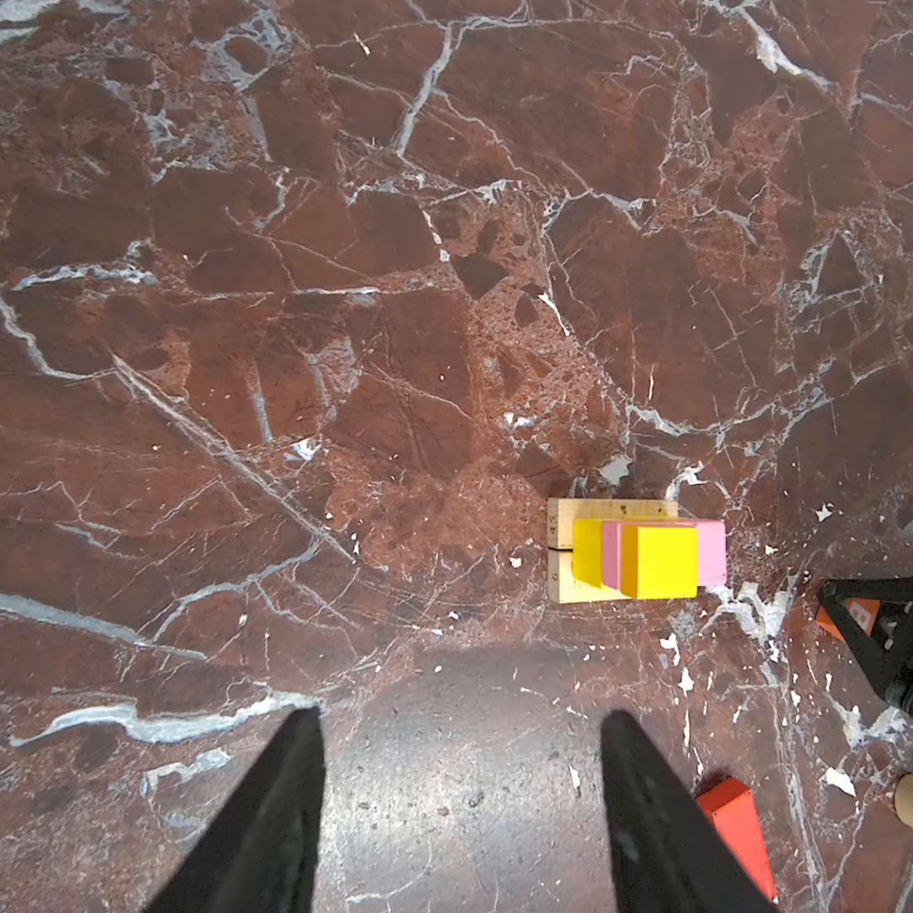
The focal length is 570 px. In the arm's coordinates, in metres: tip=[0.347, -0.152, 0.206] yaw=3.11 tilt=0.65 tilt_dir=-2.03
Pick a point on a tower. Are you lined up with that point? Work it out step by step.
Tower: at (632, 562)
Going straight down, the gripper lands at: (343, 584)
Offset right in the picture ≈ 0.118 m
Offset up in the picture ≈ 0.012 m
Picture right, in the arm's axes = (cos(yaw), sin(yaw)) = (cos(3.11), sin(3.11)) = (-1.000, 0.032)
Picture up, in the arm's axes = (-sin(yaw), cos(yaw)) = (-0.032, -1.000)
Move = offset right · picture right + offset up · picture up = 0.118 · (-1.000, 0.032) + 0.012 · (-0.032, -1.000) = (-0.118, -0.008) m
Goal = tip + move = (0.347, -0.152) + (-0.118, -0.008) = (0.229, -0.160) m
Distance to move = √((-0.118)² + (-0.008)²) = 0.118 m
Lined up (within 0.02 m)? 0.118 ≥ 0.02, so no
